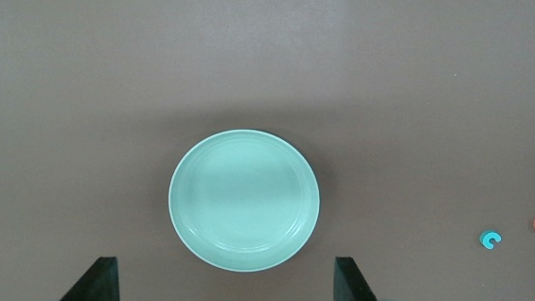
Along where the gripper points, the separation between its tips and the green plate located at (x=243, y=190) is 328 mm.
